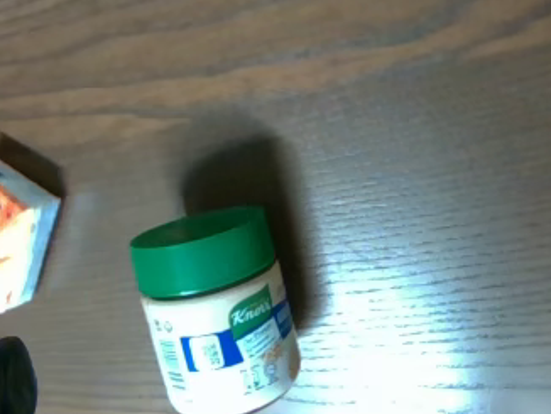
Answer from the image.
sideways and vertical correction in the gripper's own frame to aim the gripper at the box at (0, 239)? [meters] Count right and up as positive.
(-0.163, -0.086)
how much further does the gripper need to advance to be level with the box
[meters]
0.184
